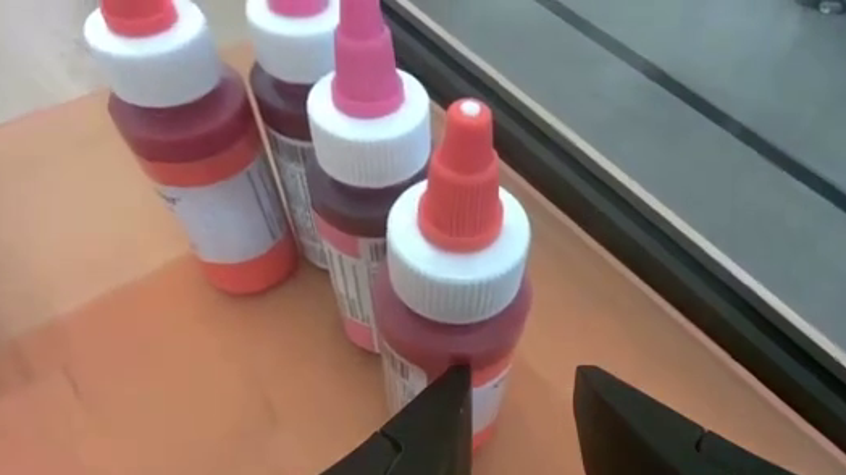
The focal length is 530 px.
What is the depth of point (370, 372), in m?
0.184
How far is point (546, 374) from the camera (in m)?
0.189
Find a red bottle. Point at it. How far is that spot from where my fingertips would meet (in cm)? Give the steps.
Where the fingertips would meet: pixel (525, 384), depth ≈ 10.9 cm
Red bottle: pixel (180, 104), depth ≈ 13.3 cm
Ahead = object depth - fingertip depth = 13.3 - 10.9 = 2.4 cm
Right of the fingertips ≈ -8.5 cm
Down from the fingertips ≈ -6.7 cm
Total distance = √(ahead² + right² + down²) = √(2.4² + (-8.5)² + (-6.7)²) = 11.1 cm
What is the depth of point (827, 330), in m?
1.224
